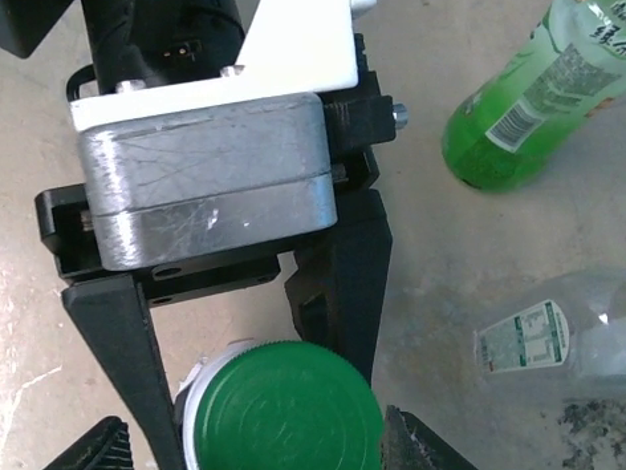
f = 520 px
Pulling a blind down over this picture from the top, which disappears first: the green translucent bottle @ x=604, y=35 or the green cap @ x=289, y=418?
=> the green translucent bottle
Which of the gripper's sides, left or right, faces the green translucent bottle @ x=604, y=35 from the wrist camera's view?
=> right
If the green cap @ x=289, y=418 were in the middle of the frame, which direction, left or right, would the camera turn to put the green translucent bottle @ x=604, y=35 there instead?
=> right
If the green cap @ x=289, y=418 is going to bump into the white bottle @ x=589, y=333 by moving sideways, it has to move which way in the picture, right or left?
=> right
